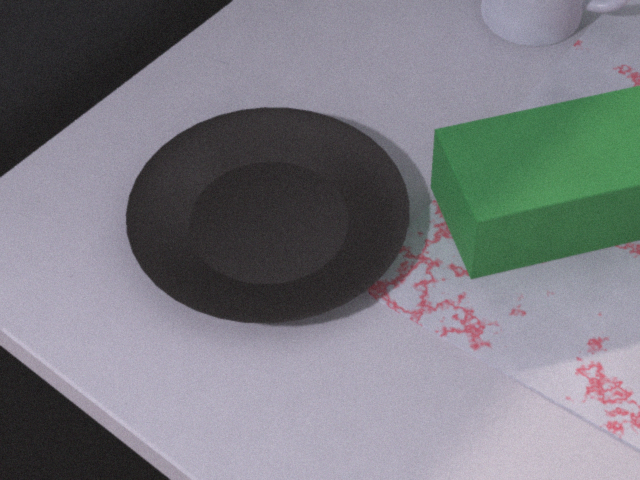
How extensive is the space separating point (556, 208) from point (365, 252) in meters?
0.129

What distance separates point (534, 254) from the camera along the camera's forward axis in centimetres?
89.9

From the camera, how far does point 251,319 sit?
0.863m

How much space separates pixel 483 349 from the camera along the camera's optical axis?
0.866 meters

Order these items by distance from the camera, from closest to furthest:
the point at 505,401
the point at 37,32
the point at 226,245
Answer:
the point at 505,401
the point at 226,245
the point at 37,32

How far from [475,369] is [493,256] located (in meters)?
0.078

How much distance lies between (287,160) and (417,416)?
0.226m

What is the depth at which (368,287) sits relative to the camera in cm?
87.7

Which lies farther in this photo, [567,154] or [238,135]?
[238,135]

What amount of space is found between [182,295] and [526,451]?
240mm

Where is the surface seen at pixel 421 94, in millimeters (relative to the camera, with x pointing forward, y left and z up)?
(1016, -76, 109)

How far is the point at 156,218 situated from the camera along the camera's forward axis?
92.4 centimetres

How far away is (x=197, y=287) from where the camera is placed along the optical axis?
886 mm

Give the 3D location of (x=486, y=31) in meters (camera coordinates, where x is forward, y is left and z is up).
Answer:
(1.058, -0.130, 0.163)

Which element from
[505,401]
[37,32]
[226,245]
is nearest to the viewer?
[505,401]

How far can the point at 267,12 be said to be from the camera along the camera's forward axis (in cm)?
107.7

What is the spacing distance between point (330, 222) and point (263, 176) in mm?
64

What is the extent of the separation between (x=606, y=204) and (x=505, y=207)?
0.070 metres

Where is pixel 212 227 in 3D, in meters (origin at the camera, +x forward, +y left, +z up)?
(0.929, 0.074, 0.009)

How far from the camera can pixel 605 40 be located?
3.434ft

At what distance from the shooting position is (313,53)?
1.046 meters
